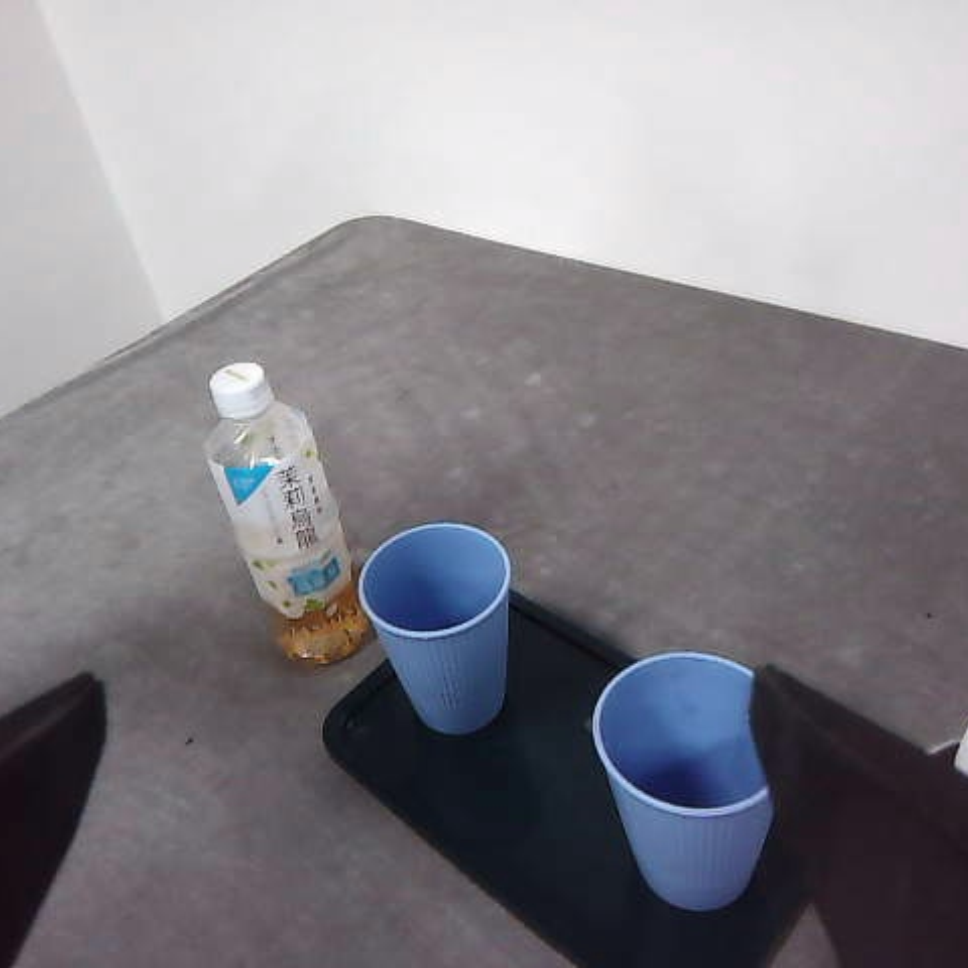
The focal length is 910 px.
From the camera's view, which side of the blue cup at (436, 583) should you push, right or left, to slide it toward the bottle at (261, 452)?
right
Imagine looking back at the camera from the far side of the scene. Would the bottle at (261, 452) be on your left or right compared to the blue cup?
right
